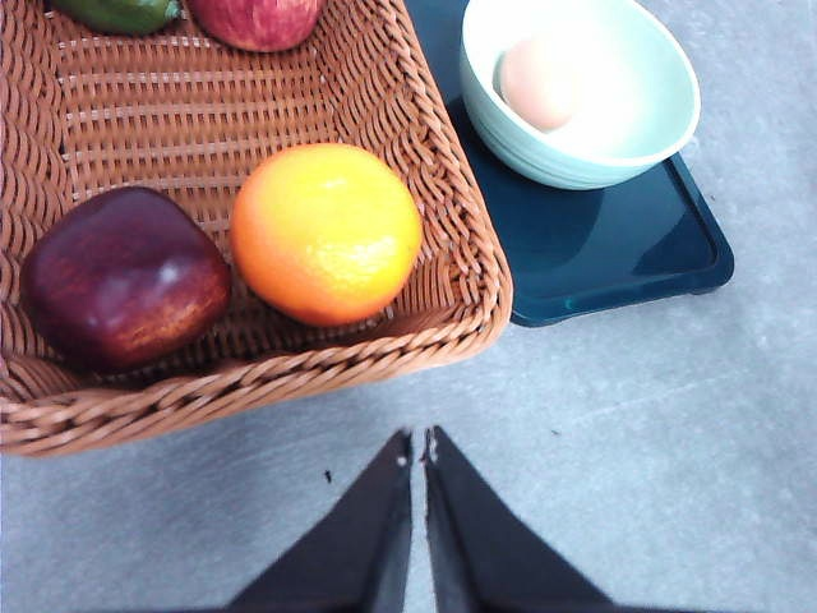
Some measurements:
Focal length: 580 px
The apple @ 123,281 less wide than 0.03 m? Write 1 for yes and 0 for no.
0
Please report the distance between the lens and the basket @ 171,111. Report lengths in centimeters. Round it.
29 cm
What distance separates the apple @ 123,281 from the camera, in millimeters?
190 mm
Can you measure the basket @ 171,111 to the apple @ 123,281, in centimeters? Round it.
13 cm
